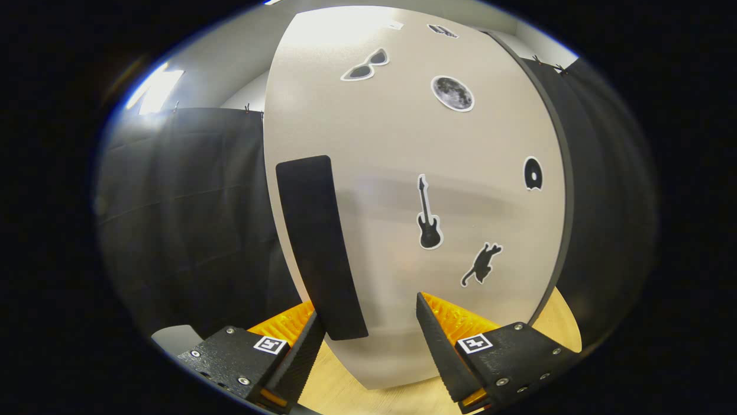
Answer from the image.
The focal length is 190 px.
(1) camera to the surface at (237, 200) distance pls
Solution: 32.7 inches
(2) Checking: how far is the surface at (220, 212) from my camera right now?
Solution: 29.2 inches
(3) depth from camera for the surface at (219, 159)
Solution: 29.1 inches
(4) Depth reading at the surface at (234, 245)?
Solution: 30.8 inches
(5) Give an estimate of the distance between the surface at (219, 159) and the surface at (233, 230).
Solution: 16.7 inches
(6) The surface at (233, 230): more than 10 inches from the lens or not?
Solution: yes
(7) Distance of the surface at (214, 169) from the lens?
Solution: 28.2 inches
(8) distance from camera to the surface at (233, 296)?
Solution: 27.7 inches
